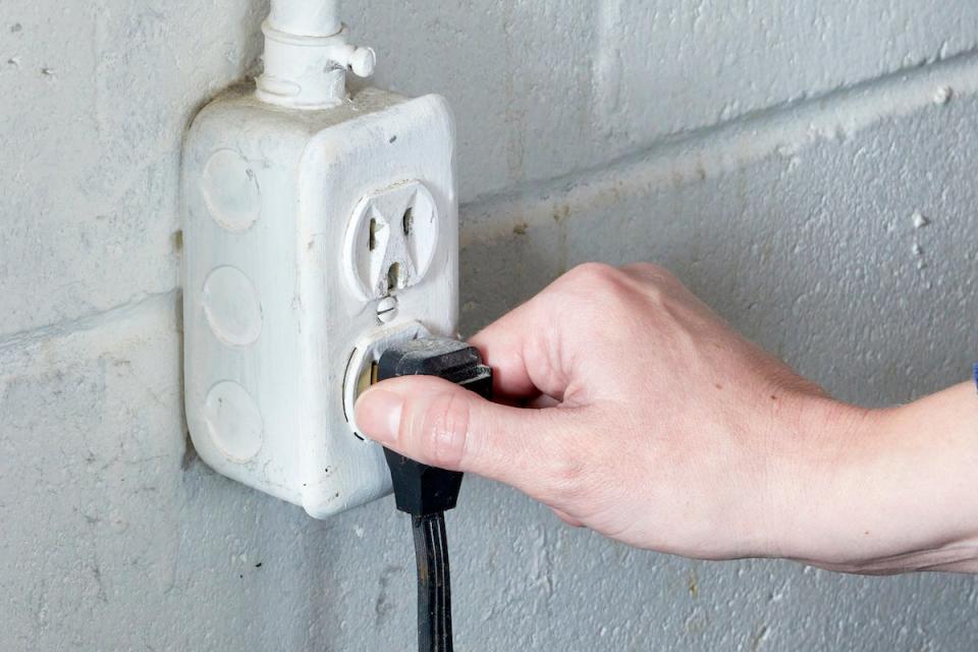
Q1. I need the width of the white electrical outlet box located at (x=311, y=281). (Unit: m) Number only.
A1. 0.076

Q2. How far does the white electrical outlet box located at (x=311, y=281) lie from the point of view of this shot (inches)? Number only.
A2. 22.2

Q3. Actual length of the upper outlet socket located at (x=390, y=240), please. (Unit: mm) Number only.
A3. 36

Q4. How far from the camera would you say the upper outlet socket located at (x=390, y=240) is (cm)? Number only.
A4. 58.1

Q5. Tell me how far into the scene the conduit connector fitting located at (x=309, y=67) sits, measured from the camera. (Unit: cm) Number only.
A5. 57.8

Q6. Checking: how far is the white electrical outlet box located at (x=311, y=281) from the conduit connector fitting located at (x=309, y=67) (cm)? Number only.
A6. 6.1

